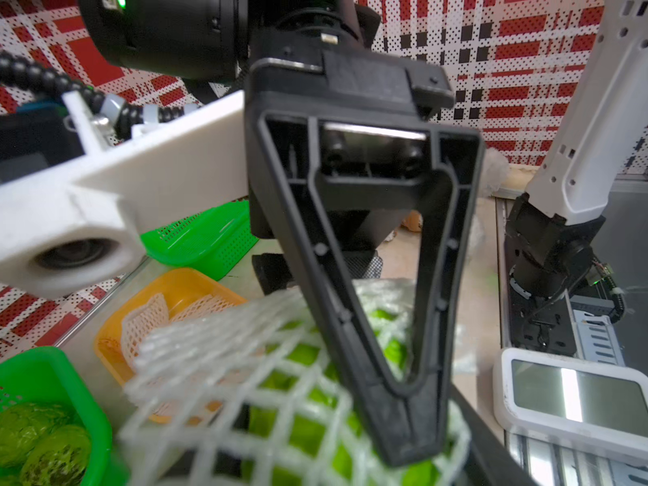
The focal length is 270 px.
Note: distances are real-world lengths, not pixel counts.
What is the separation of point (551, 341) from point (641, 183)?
1.403ft

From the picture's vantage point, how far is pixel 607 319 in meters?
0.34

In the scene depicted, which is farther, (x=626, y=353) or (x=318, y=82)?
(x=626, y=353)

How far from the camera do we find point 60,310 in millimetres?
581

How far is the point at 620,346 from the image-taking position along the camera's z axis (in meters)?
0.31

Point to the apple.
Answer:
[308, 436]

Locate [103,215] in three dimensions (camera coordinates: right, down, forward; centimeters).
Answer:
(-6.3, -0.8, 8.3)

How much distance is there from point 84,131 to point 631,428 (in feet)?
1.37

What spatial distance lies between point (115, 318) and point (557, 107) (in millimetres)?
850

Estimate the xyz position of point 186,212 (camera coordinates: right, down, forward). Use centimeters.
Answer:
(-5.2, -1.1, 10.8)

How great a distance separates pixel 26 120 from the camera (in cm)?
8.3

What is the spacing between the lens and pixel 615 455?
233 millimetres

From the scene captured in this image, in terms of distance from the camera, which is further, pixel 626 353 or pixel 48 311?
pixel 48 311

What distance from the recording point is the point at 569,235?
10.76 inches

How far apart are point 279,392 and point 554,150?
0.34 m

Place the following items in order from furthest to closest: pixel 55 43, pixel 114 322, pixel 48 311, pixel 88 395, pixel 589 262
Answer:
pixel 48 311, pixel 55 43, pixel 114 322, pixel 88 395, pixel 589 262

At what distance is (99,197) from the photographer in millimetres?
84

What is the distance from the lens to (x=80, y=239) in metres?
0.09
